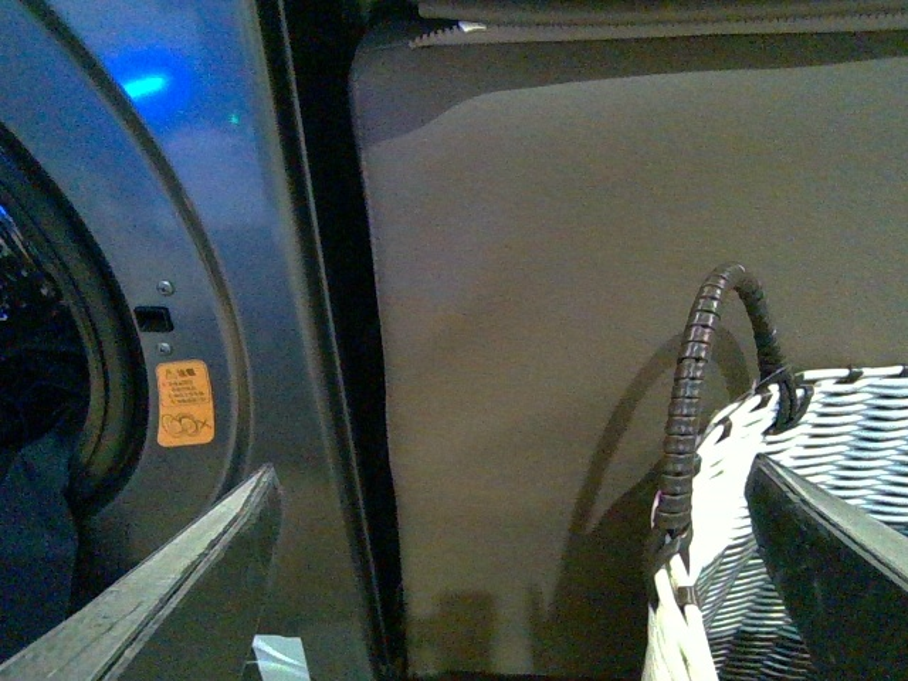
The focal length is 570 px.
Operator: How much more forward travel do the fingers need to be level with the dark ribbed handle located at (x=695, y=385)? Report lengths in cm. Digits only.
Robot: 9.5
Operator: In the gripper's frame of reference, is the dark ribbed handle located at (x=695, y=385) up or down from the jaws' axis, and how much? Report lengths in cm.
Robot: 4.5 down
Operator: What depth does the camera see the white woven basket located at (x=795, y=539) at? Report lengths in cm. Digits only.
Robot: 8.7
